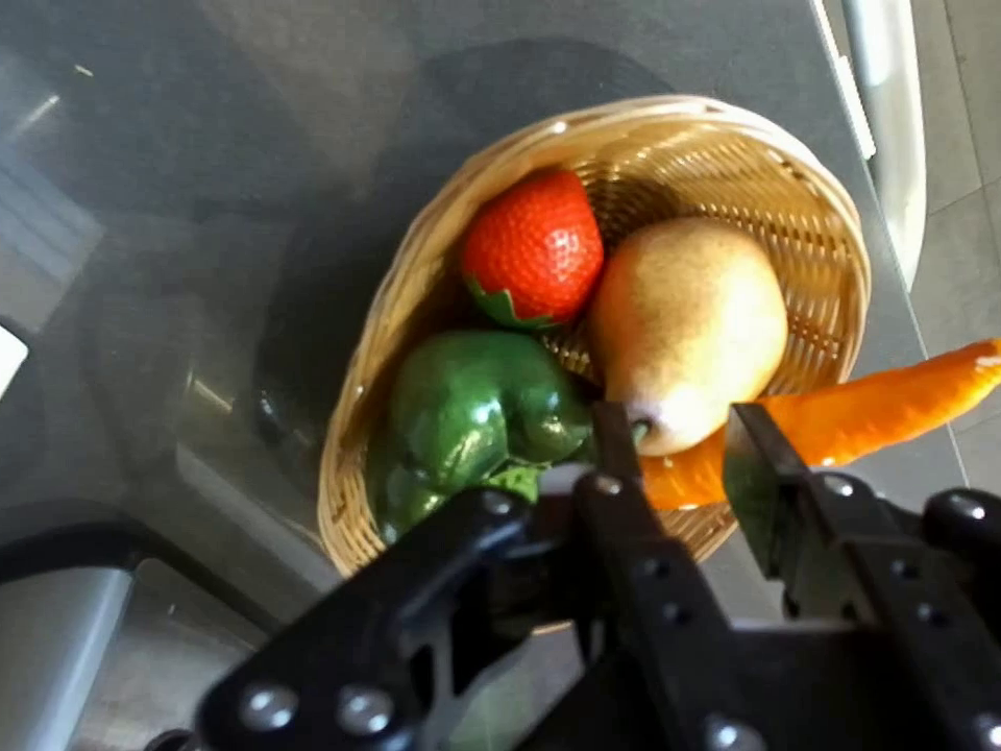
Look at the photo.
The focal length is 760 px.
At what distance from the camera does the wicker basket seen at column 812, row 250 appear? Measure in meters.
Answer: It's about 0.229 meters away.
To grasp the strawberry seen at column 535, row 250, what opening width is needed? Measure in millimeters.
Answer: The strawberry seen at column 535, row 250: about 42 millimeters.
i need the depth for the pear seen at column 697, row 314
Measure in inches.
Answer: It's about 8.2 inches away.
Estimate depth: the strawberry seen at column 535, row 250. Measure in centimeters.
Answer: Roughly 21.0 centimeters.
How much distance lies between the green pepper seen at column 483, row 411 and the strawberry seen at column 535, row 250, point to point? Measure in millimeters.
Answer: The distance is about 46 millimeters.
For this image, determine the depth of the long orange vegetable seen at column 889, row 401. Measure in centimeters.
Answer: It's 19.9 centimeters away.
